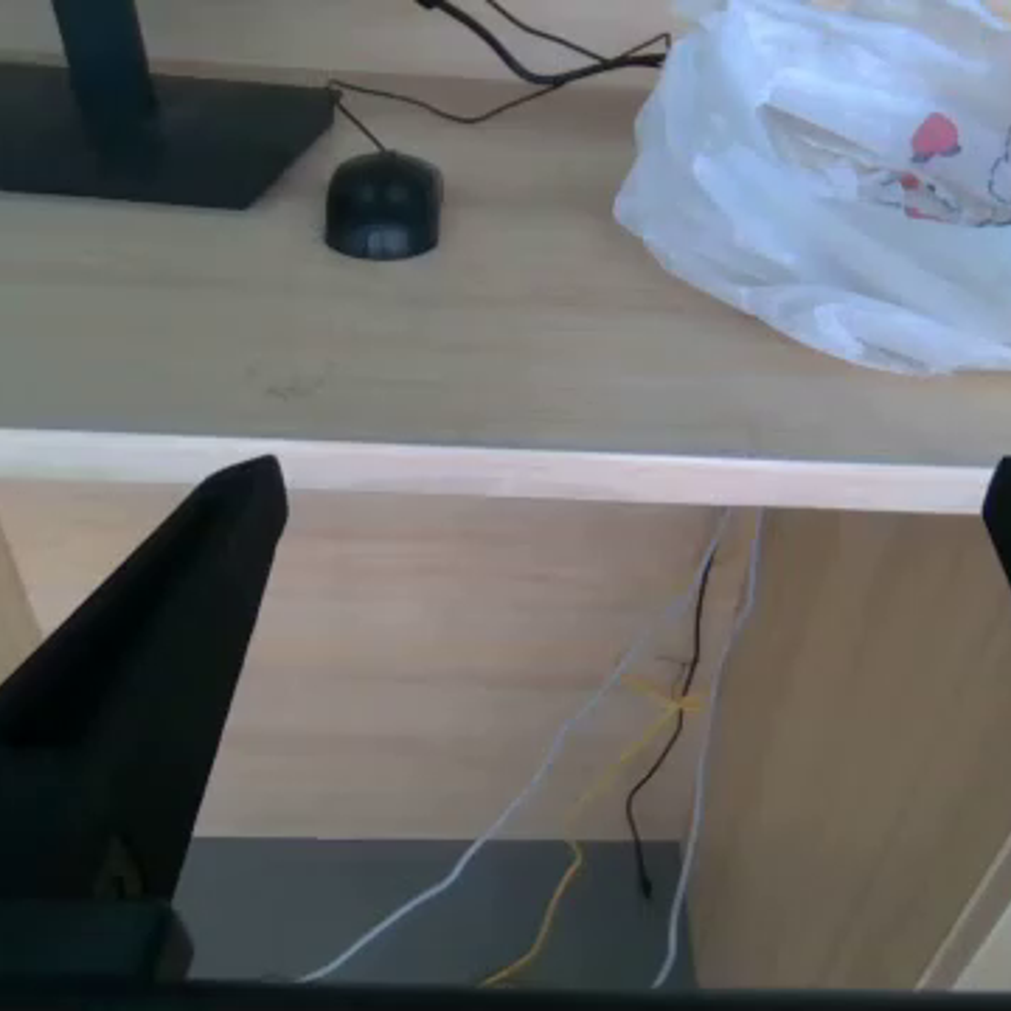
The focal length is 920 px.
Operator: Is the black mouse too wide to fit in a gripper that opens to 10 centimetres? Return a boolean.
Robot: false
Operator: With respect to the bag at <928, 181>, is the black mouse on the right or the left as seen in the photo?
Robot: left
